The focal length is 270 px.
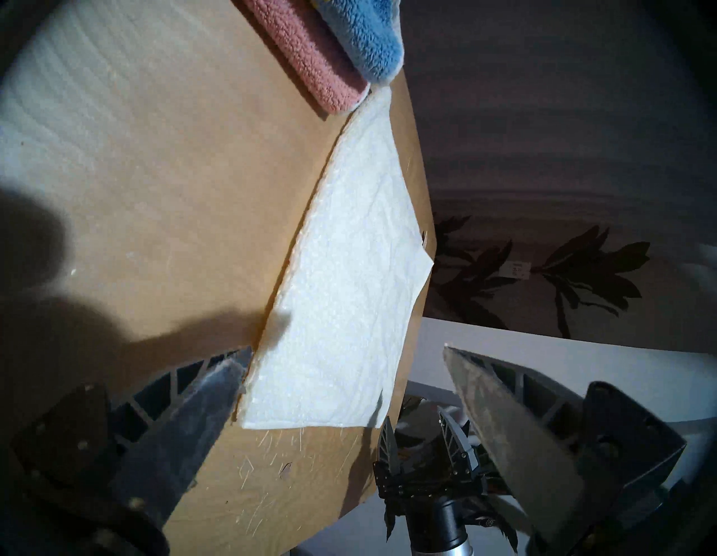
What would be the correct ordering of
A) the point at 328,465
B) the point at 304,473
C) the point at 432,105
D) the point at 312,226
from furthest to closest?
the point at 432,105 → the point at 328,465 → the point at 304,473 → the point at 312,226

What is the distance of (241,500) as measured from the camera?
16.7cm

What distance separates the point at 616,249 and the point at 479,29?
1087mm

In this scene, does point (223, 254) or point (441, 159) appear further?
point (441, 159)

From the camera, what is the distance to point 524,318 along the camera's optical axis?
114.1 centimetres

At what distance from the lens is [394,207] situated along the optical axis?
0.351m

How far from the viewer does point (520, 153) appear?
0.917m

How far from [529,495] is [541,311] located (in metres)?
1.311

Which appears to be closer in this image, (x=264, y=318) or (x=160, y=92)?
(x=160, y=92)

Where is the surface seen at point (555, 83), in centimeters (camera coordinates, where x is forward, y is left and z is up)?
(66.4, -60.1, 57.4)

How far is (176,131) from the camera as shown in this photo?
0.358 feet

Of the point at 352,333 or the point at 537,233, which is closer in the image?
the point at 352,333

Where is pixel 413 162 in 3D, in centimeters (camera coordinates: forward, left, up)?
(44.7, -10.0, 19.1)

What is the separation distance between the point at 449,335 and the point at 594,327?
743 millimetres

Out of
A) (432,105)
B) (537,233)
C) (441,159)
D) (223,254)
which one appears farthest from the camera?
(537,233)

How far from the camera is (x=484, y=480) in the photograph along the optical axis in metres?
0.286

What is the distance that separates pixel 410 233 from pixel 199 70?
35.6cm

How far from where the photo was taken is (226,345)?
0.150 metres

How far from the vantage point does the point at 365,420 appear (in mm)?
359

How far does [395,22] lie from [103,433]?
0.800 ft

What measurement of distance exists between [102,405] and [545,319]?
1387 mm

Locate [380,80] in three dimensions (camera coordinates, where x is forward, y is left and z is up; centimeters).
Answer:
(16.9, -1.8, 13.0)

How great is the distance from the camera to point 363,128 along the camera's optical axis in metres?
0.246
